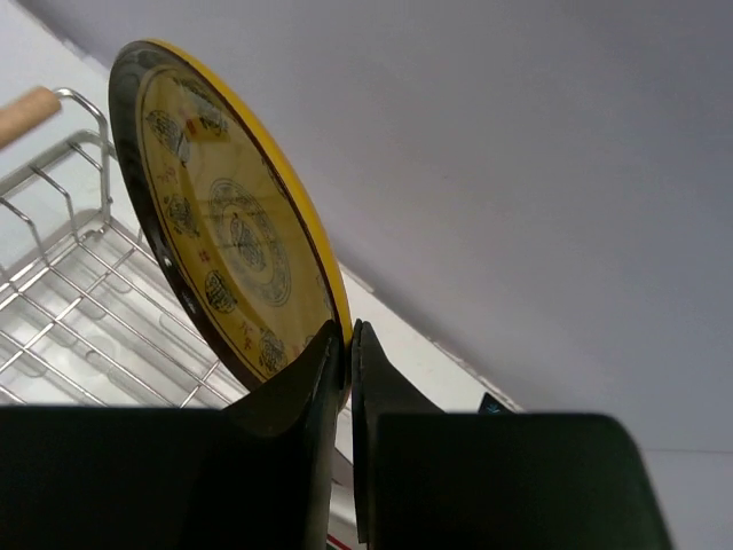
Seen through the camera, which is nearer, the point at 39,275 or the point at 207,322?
the point at 207,322

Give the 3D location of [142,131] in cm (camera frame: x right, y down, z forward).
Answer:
(-9.3, -6.2, 18.4)

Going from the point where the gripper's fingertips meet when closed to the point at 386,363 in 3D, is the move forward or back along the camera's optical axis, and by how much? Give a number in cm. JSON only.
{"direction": "back", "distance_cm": 4.5}

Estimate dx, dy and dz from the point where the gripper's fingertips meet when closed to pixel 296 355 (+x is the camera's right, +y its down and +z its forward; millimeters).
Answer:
(-23, 14, 39)

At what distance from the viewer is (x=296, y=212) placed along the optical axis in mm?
122

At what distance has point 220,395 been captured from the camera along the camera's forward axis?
1.244ft

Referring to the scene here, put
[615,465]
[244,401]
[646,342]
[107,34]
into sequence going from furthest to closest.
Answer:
1. [107,34]
2. [646,342]
3. [244,401]
4. [615,465]

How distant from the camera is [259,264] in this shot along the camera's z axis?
18.7 cm

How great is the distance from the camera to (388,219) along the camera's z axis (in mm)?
411

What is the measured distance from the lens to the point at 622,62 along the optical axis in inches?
8.93

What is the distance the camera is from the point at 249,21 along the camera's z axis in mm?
317

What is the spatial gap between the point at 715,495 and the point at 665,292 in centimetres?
24.7

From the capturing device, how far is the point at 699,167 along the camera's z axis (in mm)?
248

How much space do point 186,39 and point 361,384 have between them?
37.3cm

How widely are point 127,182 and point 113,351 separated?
0.648 ft

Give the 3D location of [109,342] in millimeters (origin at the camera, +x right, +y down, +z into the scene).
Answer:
(-203, 48, 351)

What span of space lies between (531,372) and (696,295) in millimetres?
210

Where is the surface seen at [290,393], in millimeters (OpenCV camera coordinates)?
(-15, 21, 86)

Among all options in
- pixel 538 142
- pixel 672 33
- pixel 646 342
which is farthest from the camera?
pixel 646 342

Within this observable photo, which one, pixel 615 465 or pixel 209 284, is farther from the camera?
pixel 209 284

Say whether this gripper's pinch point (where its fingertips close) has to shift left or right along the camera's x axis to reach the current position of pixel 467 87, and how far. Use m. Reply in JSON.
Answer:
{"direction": "right", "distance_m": 0.069}

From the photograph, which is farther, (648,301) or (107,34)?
(107,34)

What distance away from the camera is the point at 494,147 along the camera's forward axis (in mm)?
301

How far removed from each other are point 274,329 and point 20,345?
0.238 metres

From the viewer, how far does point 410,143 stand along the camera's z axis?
1.089 feet

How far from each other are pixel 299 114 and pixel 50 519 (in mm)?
368

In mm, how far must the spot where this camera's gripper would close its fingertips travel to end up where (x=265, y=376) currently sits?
78
